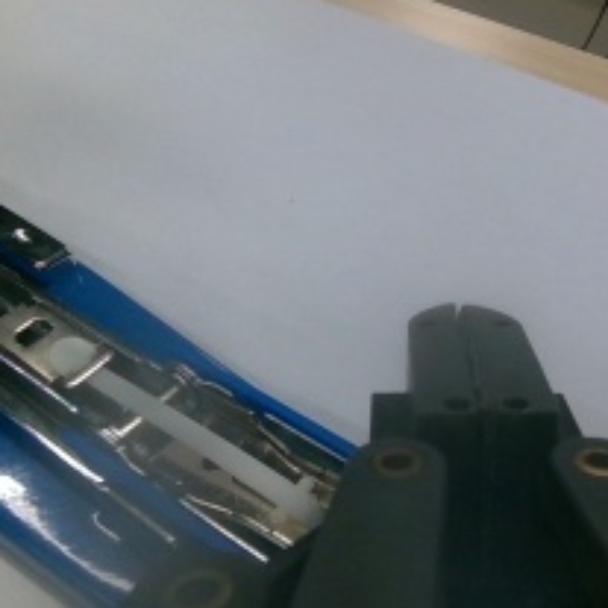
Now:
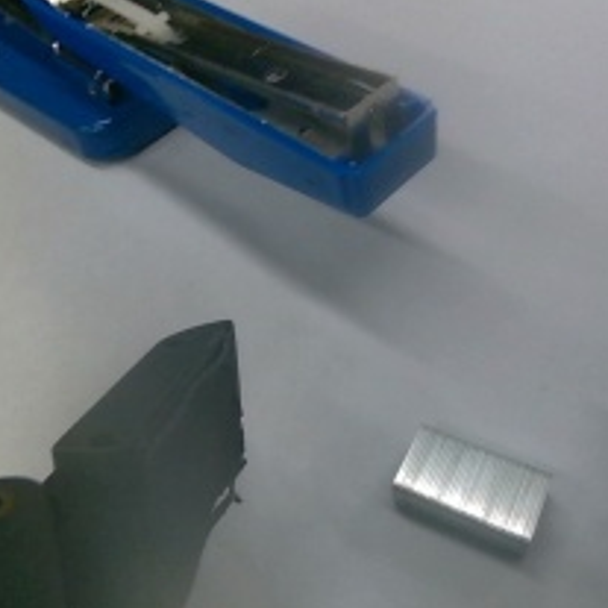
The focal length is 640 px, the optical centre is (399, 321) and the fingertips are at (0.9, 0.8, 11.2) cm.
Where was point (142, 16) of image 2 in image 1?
[275, 486]
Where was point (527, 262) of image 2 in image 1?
out of view
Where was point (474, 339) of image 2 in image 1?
out of view
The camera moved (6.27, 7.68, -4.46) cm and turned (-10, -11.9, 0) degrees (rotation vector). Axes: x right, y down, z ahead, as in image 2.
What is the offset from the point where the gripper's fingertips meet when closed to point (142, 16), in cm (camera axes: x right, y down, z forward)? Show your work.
Match in image 1: (275, 486)
Lens distortion: small
Without the rotation = (275, 486) rotated by (10, 11.9, 0) degrees = (411, 369)
Parallax in y = 369 - 16 = 353 px
Pixels from centre = 369 - 321 = 48 px
Depth = (focal length × move down - pixels from centre × move ahead) / parallax = (640 × 7.68 - 48 × (-4.46)) / 353 = (4915.2 - (-214.08)) / 353 = 5129.28 / 353 = 14.5 cm
Right of the camera = (x - centre x) × depth / focal length = (142 - 399) × 14.5 / 640 = -5.8 cm
Down from the camera = (y - centre y) × depth / focal length = (16 - 321) × 14.5 / 640 = -6.9 cm
Offset = (right, down, depth) - fingertips = (-5.8, -6.9, 14.5) - (0.9, 0.8, 11.2) = (-6.7, -7.7, 3.3) cm
Is that point where the fingertips would close? no
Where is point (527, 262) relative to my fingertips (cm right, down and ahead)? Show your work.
Match in image 1: out of view, so can't triangulate
Depth ≈ 13.9 cm
Right of the camera = (x - centre x) × depth / focal length = (527 - 399) × 13.9 / 640 = 2.8 cm
Down from the camera = (y - centre y) × depth / focal length = (262 - 321) × 13.9 / 640 = -1.3 cm
Offset = (right, down, depth) - fingertips = (2.8, -1.3, 13.9) - (0.9, 0.8, 11.2) = (1.9, -2.1, 2.7) cm
Is that point where the fingertips would close? no
